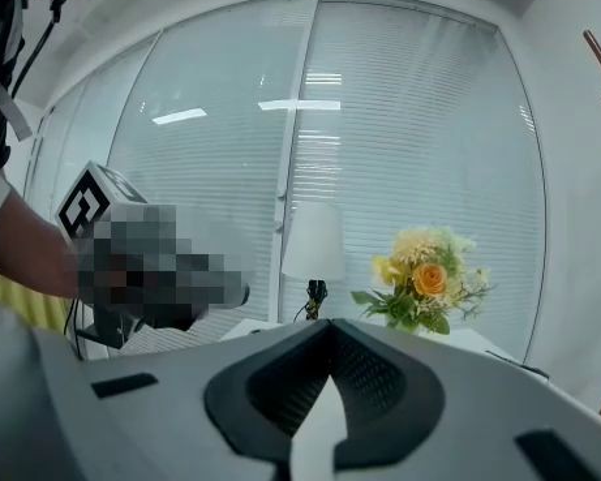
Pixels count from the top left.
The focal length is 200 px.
Operator: I'd like to know the distance between the point at (x=441, y=138) and the point at (x=304, y=94).
(a) 275 mm (b) 394 mm (c) 565 mm
Robot: (c) 565 mm
Operator: What depth would a depth sensor at the camera report for the point at (x=494, y=137)?
(a) 761 mm (b) 524 mm
Robot: (b) 524 mm
Operator: Depth reading at the point at (x=327, y=131)?
(a) 652 mm (b) 152 mm (c) 1353 mm (d) 314 mm
Robot: (a) 652 mm
Operator: Measure the straight-line distance from the point at (x=348, y=155) to the point at (x=326, y=120).
(a) 728 mm (b) 80 mm (c) 349 mm (d) 167 mm
Robot: (d) 167 mm
Operator: Estimate, in the real 3D scene, the distance from the point at (x=327, y=131) to the point at (x=237, y=162).
(a) 129 mm (b) 215 mm (c) 361 mm
Robot: (c) 361 mm
Operator: At what distance from the camera does the point at (x=326, y=120) appear?
(a) 653 mm (b) 1171 mm
Robot: (a) 653 mm
